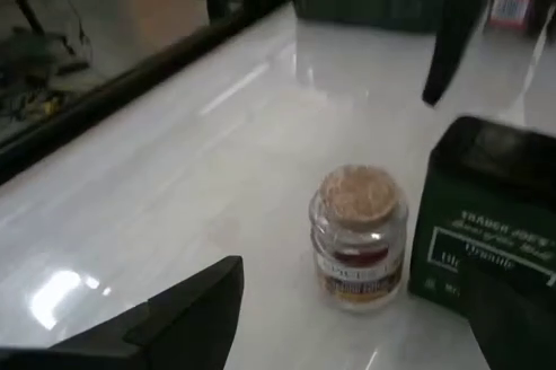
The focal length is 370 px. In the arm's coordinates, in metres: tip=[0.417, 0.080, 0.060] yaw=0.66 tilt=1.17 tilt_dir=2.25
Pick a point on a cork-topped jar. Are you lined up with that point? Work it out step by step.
Cork-topped jar: pixel (358, 236)
Spot straight below the gripper: (351, 365)
Error right in the picture ≈ 0.004 m
Error up in the picture ≈ 0.023 m
Picture right, in the arm's axes = (cos(yaw), sin(yaw)) = (cos(0.66), sin(0.66)) = (0.790, 0.613)
Picture up, in the arm's axes = (-sin(yaw), cos(yaw)) = (-0.613, 0.790)
Move = error right · picture right + error up · picture up = 0.004 · (0.790, 0.613) + 0.023 · (-0.613, 0.790) = (-0.011, 0.021) m
New position = tip + move = (0.417, 0.080) + (-0.011, 0.021) = (0.406, 0.101) m
Distance to move = √((-0.011)² + 0.021²) = 0.024 m
Lined up (within 0.02 m)? 0.024 ≥ 0.02, so no
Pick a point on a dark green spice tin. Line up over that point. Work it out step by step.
Dark green spice tin: pixel (524, 214)
Spot straight below the gripper: (351, 365)
Error right in the picture ≈ 0.050 m
Error up in the picture ≈ 0.007 m
Picture right, in the arm's axes = (cos(yaw), sin(yaw)) = (cos(0.66), sin(0.66)) = (0.790, 0.613)
Picture up, in the arm's axes = (-sin(yaw), cos(yaw)) = (-0.613, 0.790)
Move = error right · picture right + error up · picture up = 0.050 · (0.790, 0.613) + 0.007 · (-0.613, 0.790) = (0.035, 0.036) m
New position = tip + move = (0.417, 0.080) + (0.035, 0.036) = (0.452, 0.116) m
Distance to move = √(0.035² + 0.036²) = 0.050 m
Lined up before moving (within 0.02 m)? 0.050 ≥ 0.02, so no
